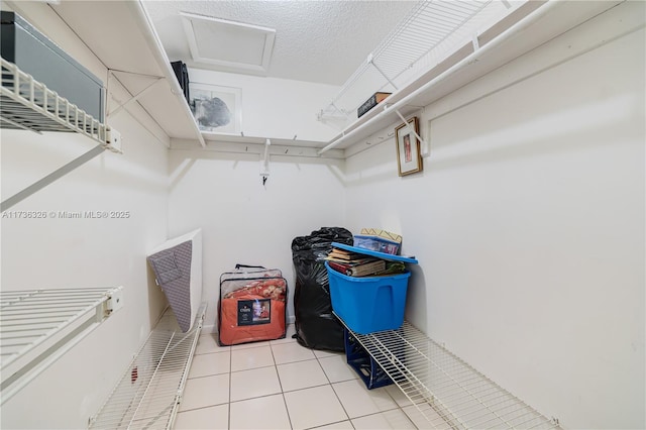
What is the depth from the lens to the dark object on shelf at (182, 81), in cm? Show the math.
Opposite edges: (172, 61), (188, 103)
Actual span parallel to the image plane ≈ 31.3 cm
Span in the image = √((188 − 172)² + (103 − 61)²) = 45 px
Focal length ≈ 260 px
Depth = focal length × actual span ÷ span in the image = 260 × 31.3 ÷ 45 = 180.8 cm
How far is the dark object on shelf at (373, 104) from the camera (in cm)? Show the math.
Opposite edges: (357, 117), (390, 92)
Actual span parallel to the image plane ≈ 28.7 cm
Span in the image = √((390 − 357)² + (117 − 92)²) = 41 px
Depth = focal length × actual span ÷ span in the image = 260 × 28.7 ÷ 41 = 182.0 cm
